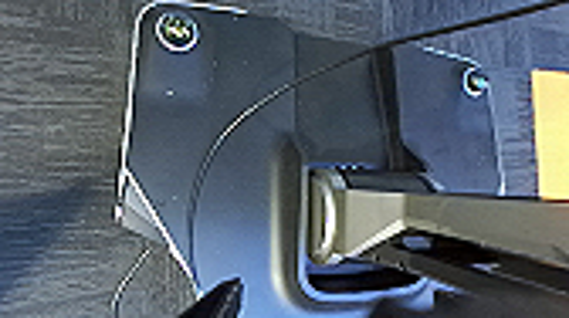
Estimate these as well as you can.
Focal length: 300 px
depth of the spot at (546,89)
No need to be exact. 109 cm
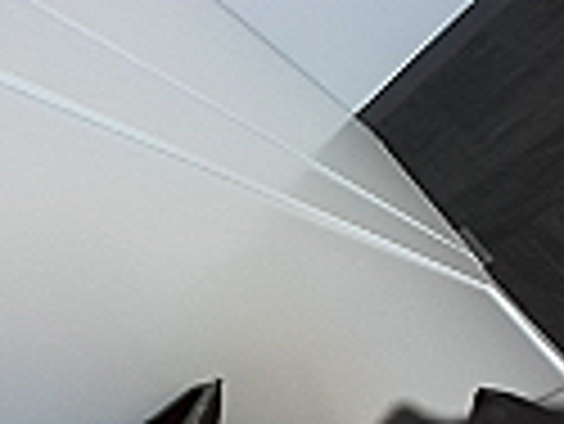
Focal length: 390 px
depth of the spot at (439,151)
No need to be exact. 107 cm
